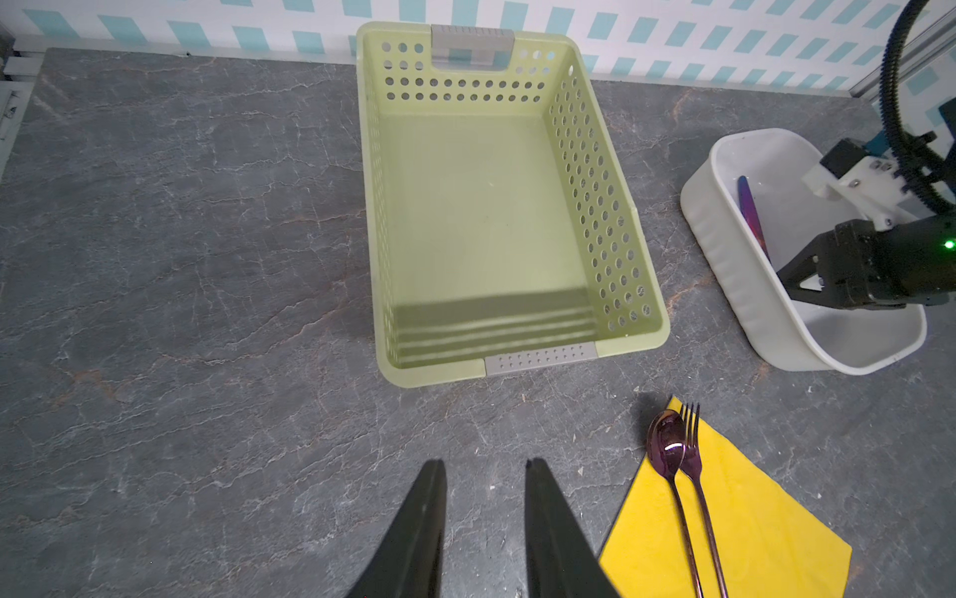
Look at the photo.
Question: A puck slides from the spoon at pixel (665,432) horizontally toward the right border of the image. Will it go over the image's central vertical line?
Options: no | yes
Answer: no

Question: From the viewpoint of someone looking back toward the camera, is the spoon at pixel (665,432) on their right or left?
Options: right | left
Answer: left

